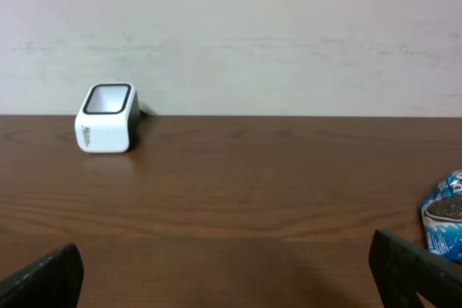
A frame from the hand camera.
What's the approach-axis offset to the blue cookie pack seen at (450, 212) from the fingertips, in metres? Roughly 0.180 m.
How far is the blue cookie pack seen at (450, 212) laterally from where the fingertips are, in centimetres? Maybe 24.6 cm to the right.
